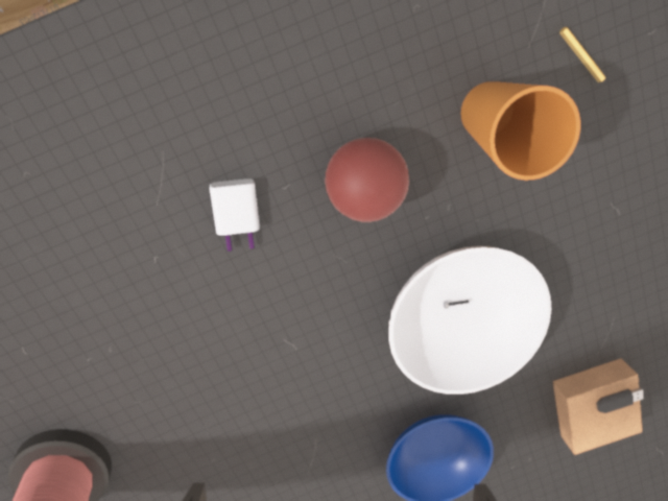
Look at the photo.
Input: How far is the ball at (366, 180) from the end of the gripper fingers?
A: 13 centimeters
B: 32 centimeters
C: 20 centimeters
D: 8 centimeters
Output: B: 32 centimeters
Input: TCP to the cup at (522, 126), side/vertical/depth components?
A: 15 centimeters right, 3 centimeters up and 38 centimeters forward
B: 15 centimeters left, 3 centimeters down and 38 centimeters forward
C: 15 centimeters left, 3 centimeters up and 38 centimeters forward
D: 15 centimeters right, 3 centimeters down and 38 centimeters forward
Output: A: 15 centimeters right, 3 centimeters up and 38 centimeters forward
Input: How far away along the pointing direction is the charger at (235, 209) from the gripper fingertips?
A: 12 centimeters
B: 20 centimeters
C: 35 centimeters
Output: C: 35 centimeters
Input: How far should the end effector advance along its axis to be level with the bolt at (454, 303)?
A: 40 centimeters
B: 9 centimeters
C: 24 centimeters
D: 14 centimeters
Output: A: 40 centimeters
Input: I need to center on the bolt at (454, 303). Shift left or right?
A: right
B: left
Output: A: right
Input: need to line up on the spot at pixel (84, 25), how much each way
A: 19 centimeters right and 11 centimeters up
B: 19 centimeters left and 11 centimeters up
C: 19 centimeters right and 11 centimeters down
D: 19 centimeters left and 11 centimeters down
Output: B: 19 centimeters left and 11 centimeters up
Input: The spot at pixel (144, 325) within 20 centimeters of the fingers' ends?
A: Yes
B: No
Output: B: No
